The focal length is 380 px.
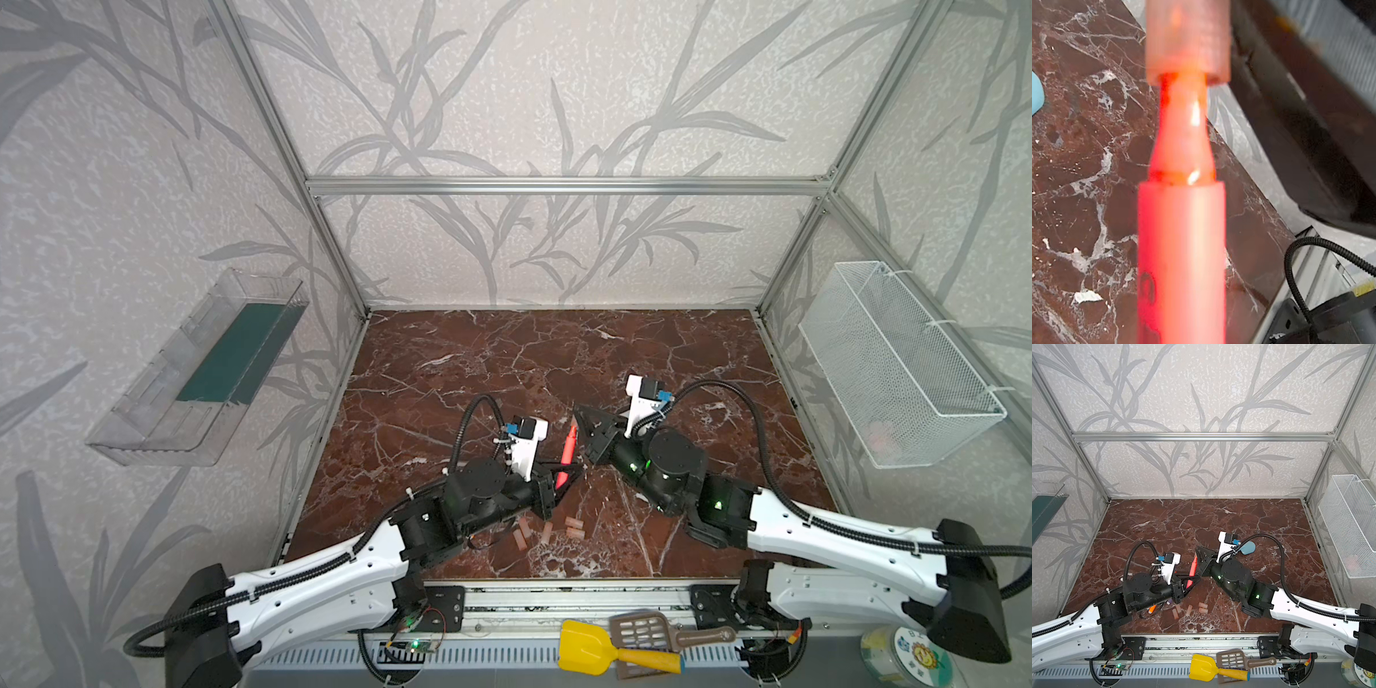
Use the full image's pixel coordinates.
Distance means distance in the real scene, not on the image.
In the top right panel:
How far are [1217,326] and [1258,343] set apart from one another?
43.6 cm

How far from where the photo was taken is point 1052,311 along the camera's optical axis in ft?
1.023

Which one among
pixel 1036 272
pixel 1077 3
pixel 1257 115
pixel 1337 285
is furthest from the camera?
pixel 1337 285

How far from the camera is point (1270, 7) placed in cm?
6.0

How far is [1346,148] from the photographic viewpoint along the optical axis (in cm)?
7.4

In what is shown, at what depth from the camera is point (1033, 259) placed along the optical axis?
12.71 inches

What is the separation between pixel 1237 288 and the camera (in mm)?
492

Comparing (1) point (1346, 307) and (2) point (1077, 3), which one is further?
(2) point (1077, 3)

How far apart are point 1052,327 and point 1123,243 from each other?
0.377 feet

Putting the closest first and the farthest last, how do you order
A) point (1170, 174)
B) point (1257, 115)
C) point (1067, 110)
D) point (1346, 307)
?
point (1170, 174)
point (1257, 115)
point (1346, 307)
point (1067, 110)

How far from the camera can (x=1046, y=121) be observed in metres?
0.416

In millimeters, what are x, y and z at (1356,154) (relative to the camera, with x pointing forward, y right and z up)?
(73, 28, 3)

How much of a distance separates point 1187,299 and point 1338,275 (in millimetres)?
700

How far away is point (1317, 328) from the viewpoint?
0.394 meters

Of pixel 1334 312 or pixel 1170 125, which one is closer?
pixel 1170 125

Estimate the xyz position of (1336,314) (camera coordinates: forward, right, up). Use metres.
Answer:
(0.380, 0.125, -0.127)

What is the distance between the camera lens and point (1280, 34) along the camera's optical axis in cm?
6.3

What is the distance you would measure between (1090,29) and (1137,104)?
140 millimetres

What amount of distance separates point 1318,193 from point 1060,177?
1.126ft

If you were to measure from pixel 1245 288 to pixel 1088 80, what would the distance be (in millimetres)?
332

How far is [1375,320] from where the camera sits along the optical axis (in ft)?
1.203

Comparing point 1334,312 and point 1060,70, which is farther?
point 1060,70

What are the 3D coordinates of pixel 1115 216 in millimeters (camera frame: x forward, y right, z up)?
(413, -98, -45)
